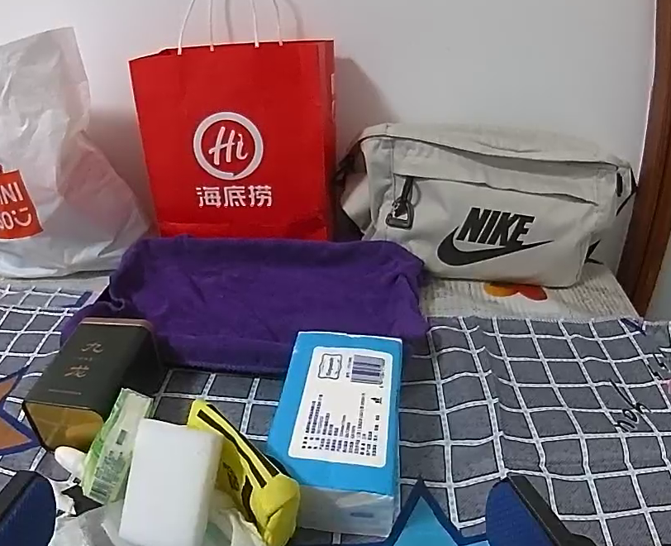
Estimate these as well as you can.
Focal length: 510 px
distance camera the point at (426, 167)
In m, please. 0.588m
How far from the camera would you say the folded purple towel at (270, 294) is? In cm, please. 58.2cm
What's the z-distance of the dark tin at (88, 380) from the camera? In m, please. 0.360m
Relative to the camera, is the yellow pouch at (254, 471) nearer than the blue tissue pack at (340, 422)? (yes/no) yes
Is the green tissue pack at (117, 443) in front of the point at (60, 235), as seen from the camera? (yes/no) yes
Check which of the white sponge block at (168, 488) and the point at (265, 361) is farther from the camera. the point at (265, 361)
